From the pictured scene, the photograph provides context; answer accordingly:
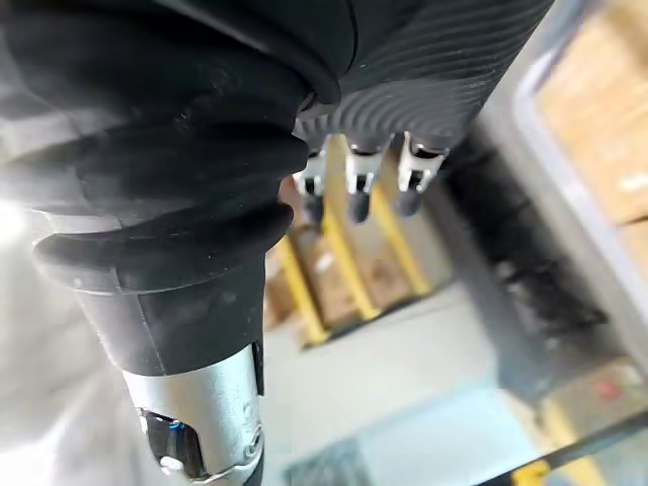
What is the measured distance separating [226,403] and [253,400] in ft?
0.037

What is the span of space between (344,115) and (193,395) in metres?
0.089

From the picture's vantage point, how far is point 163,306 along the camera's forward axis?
0.218 feet

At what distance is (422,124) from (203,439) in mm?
114

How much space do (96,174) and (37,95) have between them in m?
0.011

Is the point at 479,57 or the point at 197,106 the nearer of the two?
the point at 197,106

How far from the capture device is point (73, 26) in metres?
0.033

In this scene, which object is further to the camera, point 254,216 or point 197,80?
point 254,216

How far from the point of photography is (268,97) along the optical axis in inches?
1.86

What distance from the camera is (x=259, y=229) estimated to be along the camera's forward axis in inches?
2.42

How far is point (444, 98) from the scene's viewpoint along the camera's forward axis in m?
0.078

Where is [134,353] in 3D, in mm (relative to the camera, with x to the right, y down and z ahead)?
(-43, 23, 72)

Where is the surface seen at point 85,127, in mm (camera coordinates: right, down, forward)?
(-29, -16, 39)

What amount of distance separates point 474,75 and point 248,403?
0.354 ft

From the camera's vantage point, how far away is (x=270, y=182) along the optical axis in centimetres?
5.8

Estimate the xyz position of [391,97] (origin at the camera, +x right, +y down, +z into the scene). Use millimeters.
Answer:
(19, -40, 77)

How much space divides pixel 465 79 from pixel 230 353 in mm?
91

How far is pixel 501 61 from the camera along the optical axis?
2.85 inches

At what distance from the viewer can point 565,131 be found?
34.51 inches

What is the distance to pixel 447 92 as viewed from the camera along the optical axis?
0.249 ft
